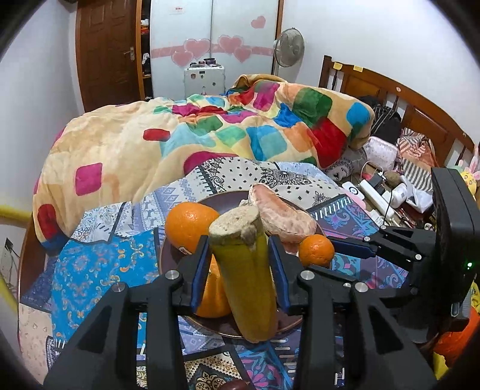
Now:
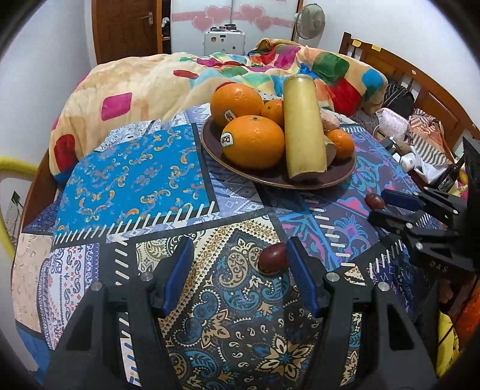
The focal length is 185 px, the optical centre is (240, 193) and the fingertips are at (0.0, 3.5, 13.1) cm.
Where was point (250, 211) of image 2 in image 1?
[212, 348]
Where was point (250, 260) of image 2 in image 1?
[214, 387]
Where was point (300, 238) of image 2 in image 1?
[258, 369]
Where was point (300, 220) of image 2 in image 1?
[259, 354]
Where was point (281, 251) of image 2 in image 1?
[240, 387]
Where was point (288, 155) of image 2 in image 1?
[235, 320]
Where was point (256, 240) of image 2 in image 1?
[218, 373]
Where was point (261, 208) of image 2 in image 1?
[222, 345]
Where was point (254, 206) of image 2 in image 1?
[215, 343]
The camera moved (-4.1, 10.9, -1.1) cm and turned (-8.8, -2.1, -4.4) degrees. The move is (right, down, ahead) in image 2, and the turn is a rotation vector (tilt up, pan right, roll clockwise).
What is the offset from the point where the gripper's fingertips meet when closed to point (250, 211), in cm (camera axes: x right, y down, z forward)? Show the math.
In image 1: (212, 348)
Lens distortion: too large to triangulate
Depth by eye ≈ 16.2 cm
Right of the camera = (x - centre x) * depth / focal length = (250 - 240) * 16.2 / 185 = 0.9 cm
Down from the camera = (y - centre y) * depth / focal length = (211 - 193) * 16.2 / 185 = 1.6 cm
Offset = (right, down, depth) - fingertips = (0.9, 1.6, 16.2) - (0.0, 3.5, 13.1) = (0.9, -1.9, 3.1) cm
If I closed now, would that point be between the fingertips? no
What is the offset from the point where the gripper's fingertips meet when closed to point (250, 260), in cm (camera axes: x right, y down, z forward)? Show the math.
In image 1: (214, 387)
Lens distortion: too large to triangulate
Depth by eye ≈ 13.3 cm
Right of the camera ≈ 0.8 cm
Down from the camera ≈ 5.0 cm
Offset = (right, down, depth) - fingertips = (0.8, 5.0, 13.3) - (0.0, 3.5, 13.1) = (0.8, 1.5, 0.2) cm
If I closed now, would that point be between the fingertips? maybe
